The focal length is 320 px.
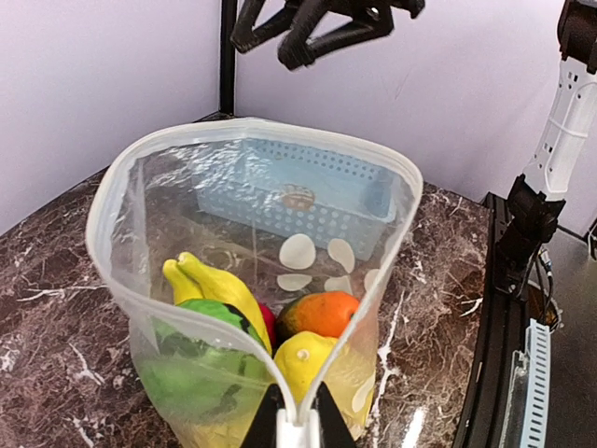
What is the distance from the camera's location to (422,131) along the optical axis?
2.124 feet

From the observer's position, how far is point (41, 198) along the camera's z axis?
0.47 meters

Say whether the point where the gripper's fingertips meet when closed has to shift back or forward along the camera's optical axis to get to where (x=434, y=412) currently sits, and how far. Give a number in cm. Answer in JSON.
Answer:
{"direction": "forward", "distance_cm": 18.4}

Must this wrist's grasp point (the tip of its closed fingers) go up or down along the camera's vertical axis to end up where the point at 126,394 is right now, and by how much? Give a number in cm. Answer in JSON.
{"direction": "down", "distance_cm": 11.7}

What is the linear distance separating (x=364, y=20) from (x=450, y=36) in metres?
0.51

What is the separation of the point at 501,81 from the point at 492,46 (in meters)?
0.07

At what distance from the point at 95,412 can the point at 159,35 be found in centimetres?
69.0

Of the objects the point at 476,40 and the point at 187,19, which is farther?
the point at 187,19

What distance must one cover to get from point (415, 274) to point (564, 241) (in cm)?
43.7

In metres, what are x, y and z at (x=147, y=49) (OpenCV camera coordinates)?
(-0.303, -0.374, 0.561)

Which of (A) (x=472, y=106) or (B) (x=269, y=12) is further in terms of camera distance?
(B) (x=269, y=12)

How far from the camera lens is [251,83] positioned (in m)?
0.80

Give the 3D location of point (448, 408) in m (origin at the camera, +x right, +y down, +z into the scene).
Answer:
(0.170, 0.197, 0.278)

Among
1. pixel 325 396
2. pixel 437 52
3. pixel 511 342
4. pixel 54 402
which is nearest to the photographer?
pixel 325 396

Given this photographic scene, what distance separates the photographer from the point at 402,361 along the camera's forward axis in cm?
32.3

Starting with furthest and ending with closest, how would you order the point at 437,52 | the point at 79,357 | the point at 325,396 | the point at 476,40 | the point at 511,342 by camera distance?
1. the point at 437,52
2. the point at 476,40
3. the point at 511,342
4. the point at 79,357
5. the point at 325,396

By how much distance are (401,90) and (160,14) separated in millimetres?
547

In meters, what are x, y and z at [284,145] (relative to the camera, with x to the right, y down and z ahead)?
(-0.004, -0.051, 0.199)

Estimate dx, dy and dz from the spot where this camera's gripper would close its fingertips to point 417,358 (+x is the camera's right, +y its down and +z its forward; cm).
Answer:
(14.3, 9.9, 23.4)

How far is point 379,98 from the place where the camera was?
0.66m

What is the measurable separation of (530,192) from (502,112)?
27.3 cm

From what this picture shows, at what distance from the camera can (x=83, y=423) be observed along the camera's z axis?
0.23 meters

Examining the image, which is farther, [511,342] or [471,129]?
[471,129]

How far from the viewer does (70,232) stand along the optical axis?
0.42 metres

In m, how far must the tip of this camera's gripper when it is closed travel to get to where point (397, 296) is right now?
0.34

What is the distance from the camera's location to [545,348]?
32.7 centimetres

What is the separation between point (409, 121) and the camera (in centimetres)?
65.2
